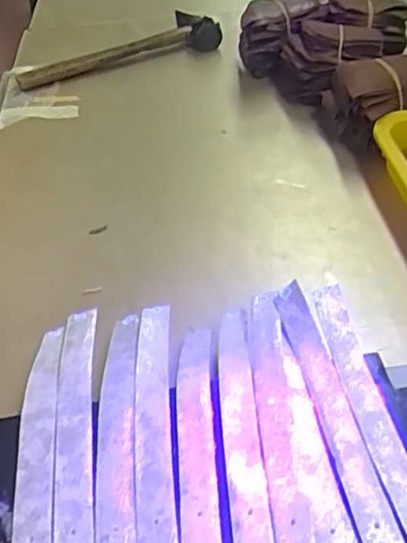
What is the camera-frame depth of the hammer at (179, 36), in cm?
72.6
